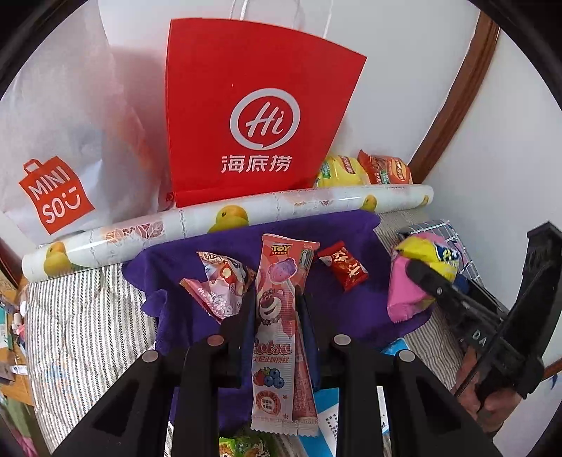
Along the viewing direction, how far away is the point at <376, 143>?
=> 47.5 cm
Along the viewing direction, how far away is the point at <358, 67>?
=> 18.3 cm
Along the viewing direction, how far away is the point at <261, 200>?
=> 27.2 cm
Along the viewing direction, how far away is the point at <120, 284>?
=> 21.9 cm
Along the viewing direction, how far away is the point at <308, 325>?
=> 9.3 cm
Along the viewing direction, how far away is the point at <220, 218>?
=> 25.0 cm
